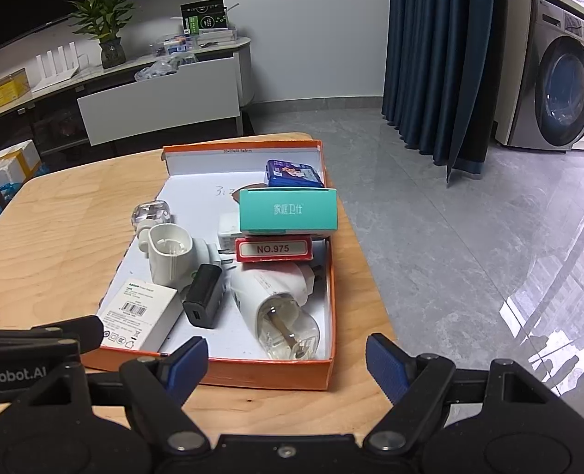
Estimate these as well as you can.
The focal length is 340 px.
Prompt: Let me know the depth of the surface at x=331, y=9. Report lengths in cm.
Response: 140.9

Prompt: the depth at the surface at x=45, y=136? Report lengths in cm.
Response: 119.6

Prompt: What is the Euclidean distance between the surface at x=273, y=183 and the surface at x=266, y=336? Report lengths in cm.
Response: 16.6

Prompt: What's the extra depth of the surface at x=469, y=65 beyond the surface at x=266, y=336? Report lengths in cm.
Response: 68.9

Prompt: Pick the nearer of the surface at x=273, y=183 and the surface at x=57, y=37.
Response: surface at x=273, y=183

